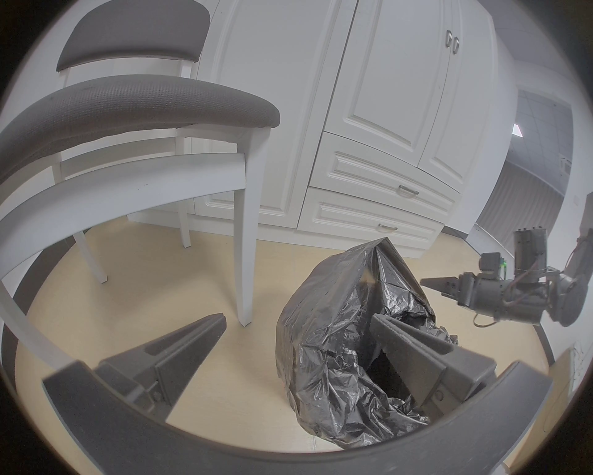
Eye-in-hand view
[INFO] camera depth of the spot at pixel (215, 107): 84mm
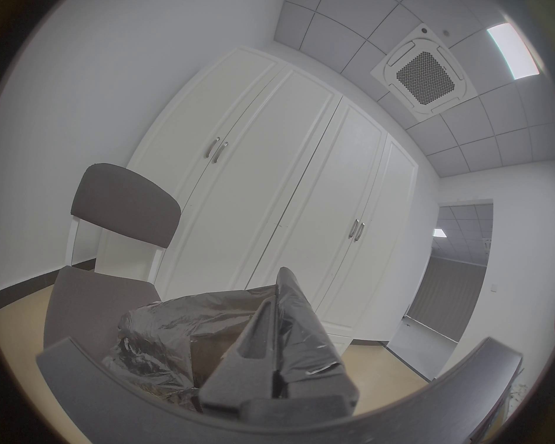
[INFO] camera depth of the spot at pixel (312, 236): 710mm
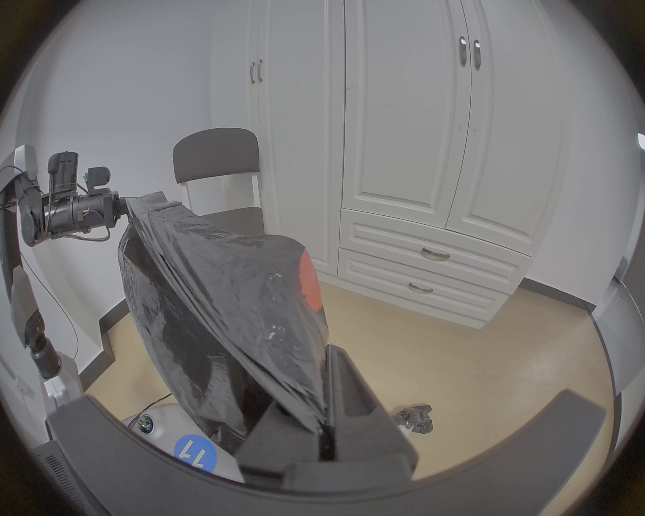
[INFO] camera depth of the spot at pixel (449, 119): 358mm
